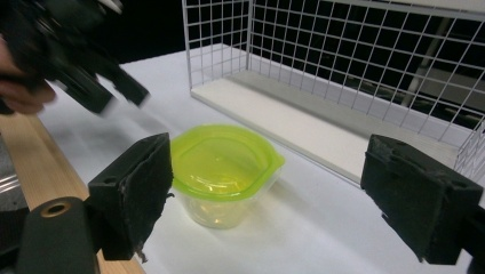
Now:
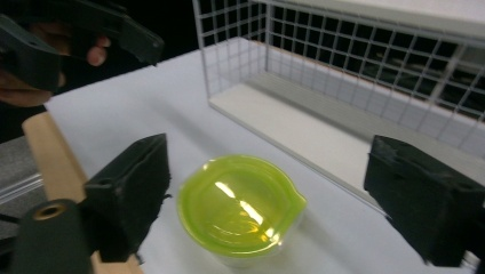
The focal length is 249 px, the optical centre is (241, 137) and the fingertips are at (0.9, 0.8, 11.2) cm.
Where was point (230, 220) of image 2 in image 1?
[211, 175]
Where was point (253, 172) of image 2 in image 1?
[234, 139]
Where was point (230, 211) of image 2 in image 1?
[211, 167]
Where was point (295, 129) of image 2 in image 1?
[274, 116]
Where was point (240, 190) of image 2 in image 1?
[222, 152]
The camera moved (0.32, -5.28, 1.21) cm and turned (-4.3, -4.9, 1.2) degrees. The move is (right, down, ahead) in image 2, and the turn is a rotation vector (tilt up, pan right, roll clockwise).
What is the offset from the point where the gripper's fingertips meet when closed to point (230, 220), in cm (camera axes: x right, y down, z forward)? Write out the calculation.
Same point in image 1: (211, 175)
Lens distortion: small
Without the rotation = (211, 175) rotated by (4.3, 4.9, -1.2) degrees = (233, 156)
Disparity in y = 156 - 220 = -64 px
Pixels from centre = 156 - 137 = 19 px
Depth = (focal length · move down - pixels from centre · move ahead) / disparity = (249 · (-5.28) - 19 · 1.21) / (-64) = (-1314.72 - 22.99) / (-64) = -1337.71 / (-64) = 20.9 cm
Right of the camera = (x - centre x) · depth / focal length = (230 - 241) · 20.9 / 249 = -0.9 cm
Down from the camera = (y - centre y) · depth / focal length = (220 - 137) · 20.9 / 249 = 7.0 cm
From the fingertips = (right, down, depth) - fingertips = (-0.9, 7.0, 20.9) - (0.9, 0.8, 11.2) = (-1.8, 6.2, 9.7) cm
Between the fingers? no
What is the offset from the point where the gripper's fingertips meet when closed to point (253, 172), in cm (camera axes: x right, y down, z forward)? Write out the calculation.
Same point in image 1: (234, 139)
Lens distortion: small
Without the rotation = (234, 139) rotated by (4.3, 4.9, -1.2) degrees = (255, 120)
Disparity in y = 120 - 172 = -52 px
Pixels from centre = 120 - 137 = -17 px
Depth = (focal length · move down - pixels from centre · move ahead) / disparity = (249 · (-5.28) - (-17) · 1.21) / (-52) = (-1314.72 - (-20.57)) / (-52) = -1294.15 / (-52) = 24.9 cm
Right of the camera = (x - centre x) · depth / focal length = (253 - 241) · 24.9 / 249 = 1.2 cm
Down from the camera = (y - centre y) · depth / focal length = (172 - 137) · 24.9 / 249 = 3.5 cm
From the fingertips = (right, down, depth) - fingertips = (1.2, 3.5, 24.9) - (0.9, 0.8, 11.2) = (0.3, 2.7, 13.7) cm
Between the fingers? no
